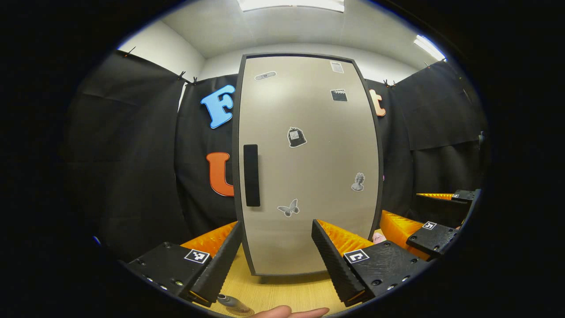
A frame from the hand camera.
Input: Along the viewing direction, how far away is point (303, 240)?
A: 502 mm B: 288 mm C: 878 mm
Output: B
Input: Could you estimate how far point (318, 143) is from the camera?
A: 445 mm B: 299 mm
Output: B
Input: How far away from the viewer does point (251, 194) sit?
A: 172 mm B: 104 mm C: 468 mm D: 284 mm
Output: D
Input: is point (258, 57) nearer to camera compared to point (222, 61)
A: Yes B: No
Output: A
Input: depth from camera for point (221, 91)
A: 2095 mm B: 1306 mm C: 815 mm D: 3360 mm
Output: C
